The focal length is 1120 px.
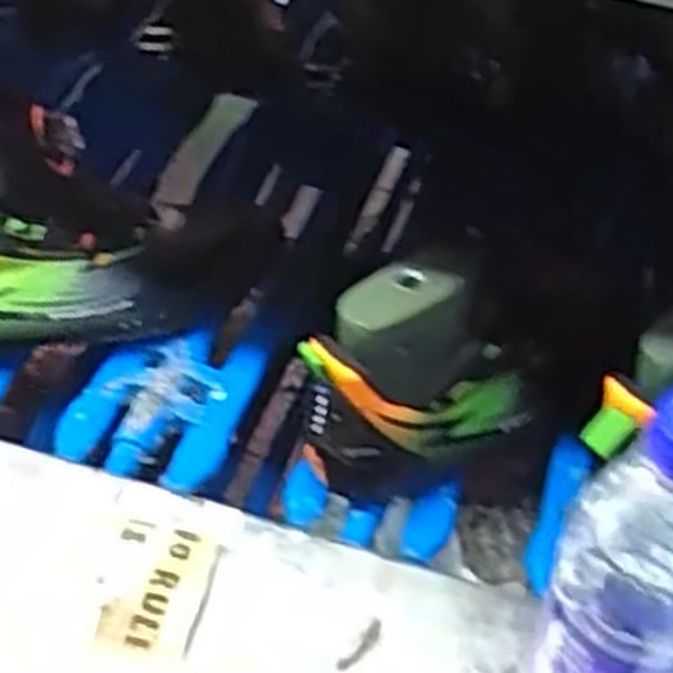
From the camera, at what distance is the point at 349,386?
1.873 ft

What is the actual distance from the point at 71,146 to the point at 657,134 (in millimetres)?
463

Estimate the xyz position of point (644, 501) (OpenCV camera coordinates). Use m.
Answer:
(0.114, 0.061, 0.411)

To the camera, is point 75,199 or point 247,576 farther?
point 75,199

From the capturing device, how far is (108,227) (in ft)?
2.260

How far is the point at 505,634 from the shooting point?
0.566 m

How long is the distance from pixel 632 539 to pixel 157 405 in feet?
1.137

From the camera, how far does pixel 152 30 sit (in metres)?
0.975

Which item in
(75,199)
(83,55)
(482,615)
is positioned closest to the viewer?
(482,615)

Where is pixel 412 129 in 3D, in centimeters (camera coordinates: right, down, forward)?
(6.5, -17.6, 94.9)

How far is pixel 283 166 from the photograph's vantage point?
1018 millimetres

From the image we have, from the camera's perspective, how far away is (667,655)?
0.403m

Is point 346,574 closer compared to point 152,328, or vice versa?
point 346,574

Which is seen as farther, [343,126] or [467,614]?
[343,126]

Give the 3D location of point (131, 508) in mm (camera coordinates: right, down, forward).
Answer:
(-106, 89, 595)

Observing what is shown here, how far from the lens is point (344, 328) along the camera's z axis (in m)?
0.567

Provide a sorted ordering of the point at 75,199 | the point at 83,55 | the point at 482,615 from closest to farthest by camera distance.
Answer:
the point at 482,615
the point at 75,199
the point at 83,55

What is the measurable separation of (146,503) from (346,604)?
4.69 inches

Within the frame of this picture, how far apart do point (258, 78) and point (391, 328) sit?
463 mm

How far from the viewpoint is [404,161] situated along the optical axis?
95.3 centimetres

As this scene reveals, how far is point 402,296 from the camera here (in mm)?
572

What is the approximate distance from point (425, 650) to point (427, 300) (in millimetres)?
174

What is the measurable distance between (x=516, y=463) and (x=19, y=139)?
0.405 m
